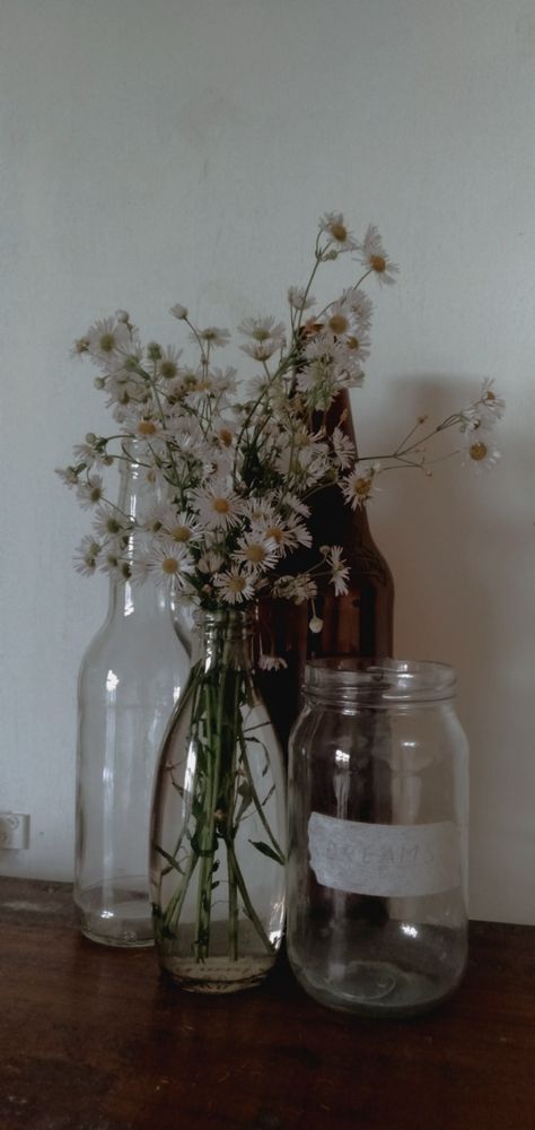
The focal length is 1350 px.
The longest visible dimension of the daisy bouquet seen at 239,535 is 12.7 in.
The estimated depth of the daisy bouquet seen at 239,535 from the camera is 21.9 in.
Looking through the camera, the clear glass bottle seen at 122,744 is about 25.8 in away.
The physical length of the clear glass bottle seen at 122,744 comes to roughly 9.6 in.
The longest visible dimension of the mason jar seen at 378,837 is 5.9 in.
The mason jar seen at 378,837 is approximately 3.0 in in width.
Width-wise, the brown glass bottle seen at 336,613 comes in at 2.4 in.
